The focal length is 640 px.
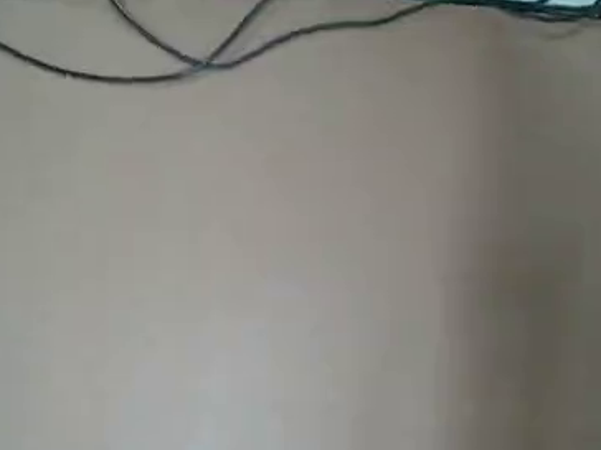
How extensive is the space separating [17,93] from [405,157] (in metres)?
0.387

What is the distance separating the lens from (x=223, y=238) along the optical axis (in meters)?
0.626

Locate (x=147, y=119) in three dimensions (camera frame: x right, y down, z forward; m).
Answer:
(-0.147, -0.101, 0.648)

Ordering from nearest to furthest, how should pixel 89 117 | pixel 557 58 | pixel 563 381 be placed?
pixel 563 381 → pixel 557 58 → pixel 89 117

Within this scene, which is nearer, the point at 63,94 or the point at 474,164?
the point at 474,164

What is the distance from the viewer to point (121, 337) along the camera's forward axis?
62.6 centimetres

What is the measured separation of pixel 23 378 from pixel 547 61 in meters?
0.591

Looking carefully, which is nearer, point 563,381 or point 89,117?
point 563,381

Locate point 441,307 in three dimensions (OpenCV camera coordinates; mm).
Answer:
(134, 78, 594)

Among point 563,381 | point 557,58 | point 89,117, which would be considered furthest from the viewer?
point 89,117

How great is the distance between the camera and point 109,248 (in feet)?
2.092

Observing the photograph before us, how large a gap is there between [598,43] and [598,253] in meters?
0.199

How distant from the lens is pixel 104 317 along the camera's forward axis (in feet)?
2.067

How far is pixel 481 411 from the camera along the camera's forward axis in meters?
0.578

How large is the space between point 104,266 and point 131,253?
2.9cm

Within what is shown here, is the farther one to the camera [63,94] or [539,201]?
[63,94]

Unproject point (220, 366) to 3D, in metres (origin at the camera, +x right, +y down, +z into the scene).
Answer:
(-0.076, 0.137, 0.611)

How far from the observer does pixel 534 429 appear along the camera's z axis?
1.872ft

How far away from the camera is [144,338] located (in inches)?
24.53

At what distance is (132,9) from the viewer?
663 millimetres

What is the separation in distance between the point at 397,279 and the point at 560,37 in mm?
278

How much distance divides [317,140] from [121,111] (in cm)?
19.5

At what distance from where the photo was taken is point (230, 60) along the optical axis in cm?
64.6
